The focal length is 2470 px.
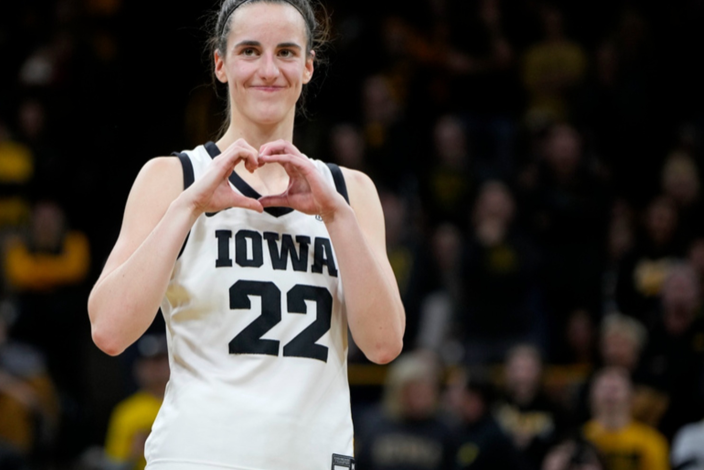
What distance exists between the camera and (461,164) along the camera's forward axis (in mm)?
21131

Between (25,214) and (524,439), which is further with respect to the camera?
(25,214)

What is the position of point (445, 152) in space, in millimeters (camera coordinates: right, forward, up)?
(803, 21114, 709)

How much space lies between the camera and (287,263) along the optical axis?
6.22 metres

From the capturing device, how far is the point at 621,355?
56.0ft

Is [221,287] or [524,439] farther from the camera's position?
[524,439]

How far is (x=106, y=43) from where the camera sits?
78.6 ft

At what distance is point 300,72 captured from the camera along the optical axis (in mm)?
6434

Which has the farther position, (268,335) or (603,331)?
(603,331)

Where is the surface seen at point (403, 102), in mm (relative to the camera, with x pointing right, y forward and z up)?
(489, 23236, 1242)

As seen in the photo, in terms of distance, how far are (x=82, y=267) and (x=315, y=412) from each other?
14379mm

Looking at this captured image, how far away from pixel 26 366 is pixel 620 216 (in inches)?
195

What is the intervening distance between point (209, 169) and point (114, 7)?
19.0 meters

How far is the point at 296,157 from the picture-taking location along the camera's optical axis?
5.99m

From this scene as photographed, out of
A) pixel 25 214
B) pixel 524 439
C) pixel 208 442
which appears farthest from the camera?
pixel 25 214

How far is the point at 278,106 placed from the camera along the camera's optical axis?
6421 mm

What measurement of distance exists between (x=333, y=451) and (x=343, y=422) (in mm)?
132

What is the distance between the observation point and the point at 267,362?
5.99 metres

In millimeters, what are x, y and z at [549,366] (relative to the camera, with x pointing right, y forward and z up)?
(1518, 18993, -1008)

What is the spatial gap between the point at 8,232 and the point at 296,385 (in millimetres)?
15112

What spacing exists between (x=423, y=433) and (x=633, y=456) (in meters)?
1.50

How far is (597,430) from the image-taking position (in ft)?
52.1

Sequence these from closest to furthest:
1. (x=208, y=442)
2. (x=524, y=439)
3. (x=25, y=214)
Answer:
(x=208, y=442) → (x=524, y=439) → (x=25, y=214)
